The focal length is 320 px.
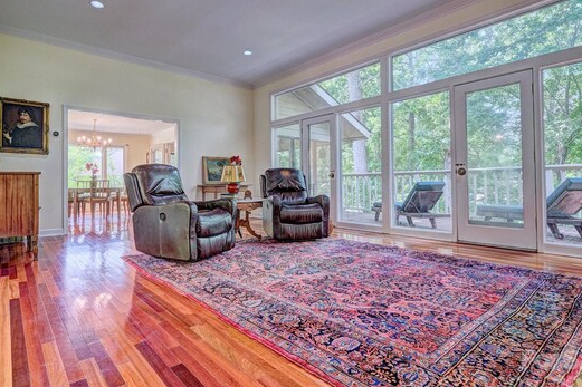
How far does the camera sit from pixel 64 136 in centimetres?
464

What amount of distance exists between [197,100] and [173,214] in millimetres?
3803

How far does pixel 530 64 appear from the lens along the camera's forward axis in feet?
11.4

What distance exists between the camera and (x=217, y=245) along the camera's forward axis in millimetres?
3257

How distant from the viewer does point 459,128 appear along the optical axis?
4054mm

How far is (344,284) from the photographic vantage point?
7.85ft

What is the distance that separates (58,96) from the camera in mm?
4567

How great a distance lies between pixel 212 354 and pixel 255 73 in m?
5.78

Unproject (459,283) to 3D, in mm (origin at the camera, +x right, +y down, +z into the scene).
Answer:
(1250, 667, 2440)

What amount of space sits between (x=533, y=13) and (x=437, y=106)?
1350mm

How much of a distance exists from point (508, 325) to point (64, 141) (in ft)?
18.5

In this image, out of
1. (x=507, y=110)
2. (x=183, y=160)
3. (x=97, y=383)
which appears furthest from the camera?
(x=183, y=160)

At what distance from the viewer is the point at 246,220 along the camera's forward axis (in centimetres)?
433

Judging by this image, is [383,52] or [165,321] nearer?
[165,321]

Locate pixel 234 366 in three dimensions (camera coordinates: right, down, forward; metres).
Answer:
(-0.24, 0.73, 1.37)

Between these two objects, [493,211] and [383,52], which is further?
[383,52]

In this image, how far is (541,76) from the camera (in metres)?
3.44

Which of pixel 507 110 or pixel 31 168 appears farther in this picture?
pixel 31 168

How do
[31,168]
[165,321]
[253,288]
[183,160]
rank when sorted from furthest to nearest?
[183,160], [31,168], [253,288], [165,321]

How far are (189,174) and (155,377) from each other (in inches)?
202

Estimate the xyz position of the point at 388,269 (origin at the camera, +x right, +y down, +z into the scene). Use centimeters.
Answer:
(83, 65, 280)

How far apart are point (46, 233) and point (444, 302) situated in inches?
202

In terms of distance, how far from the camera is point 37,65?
4.38m
